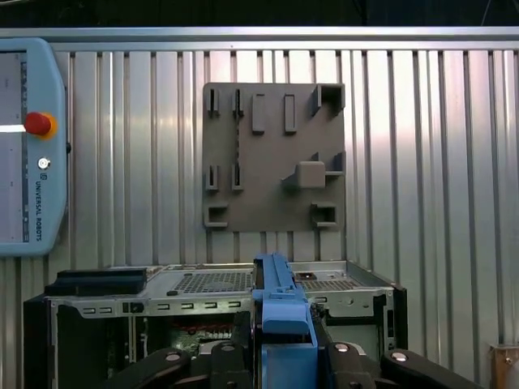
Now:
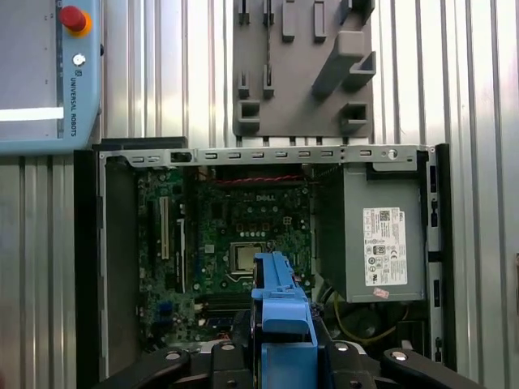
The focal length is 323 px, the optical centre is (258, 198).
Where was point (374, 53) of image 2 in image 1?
[343, 152]
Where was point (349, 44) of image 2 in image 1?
[308, 177]
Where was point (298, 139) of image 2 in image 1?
[268, 234]
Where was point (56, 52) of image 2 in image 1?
[21, 153]
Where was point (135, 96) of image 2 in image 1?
[104, 191]
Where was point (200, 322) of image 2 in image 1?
out of view
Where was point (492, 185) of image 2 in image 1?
[466, 278]
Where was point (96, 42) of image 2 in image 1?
[62, 143]
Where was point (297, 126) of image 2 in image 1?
[267, 223]
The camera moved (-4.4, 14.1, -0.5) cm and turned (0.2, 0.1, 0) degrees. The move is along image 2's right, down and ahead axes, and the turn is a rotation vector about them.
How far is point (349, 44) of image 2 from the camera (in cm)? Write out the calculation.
Same point in image 1: (308, 177)
Lens distortion: small
With the camera's turn undone = (308, 177) rotated by (-0.2, -0.1, 0) degrees = (307, 178)
Shift in y = 178 − 44 = 134 px
Pixels from centre = 178 − 198 = -20 px
Depth = (focal length × move down − pixels from centre × move ahead) ÷ shift = (323 × 14.1 − (-20) × (-0.5)) ÷ 134 = (4554.3 − 10) ÷ 134 = 4544.3 ÷ 134 = 33.9 cm
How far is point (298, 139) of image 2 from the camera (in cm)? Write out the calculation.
Same point in image 1: (268, 234)
Lens distortion: small
With the camera's turn undone = (268, 234) rotated by (-0.2, -0.1, 0) degrees = (267, 235)
Shift in y = 235 − 139 = 96 px
Pixels from centre = 235 − 198 = 37 px
Depth = (focal length × move down − pixels from centre × move ahead) ÷ shift = (323 × 14.1 − 37 × (-0.5)) ÷ 96 = (4554.3 − (-18.5)) ÷ 96 = 4572.8 ÷ 96 = 47.6 cm
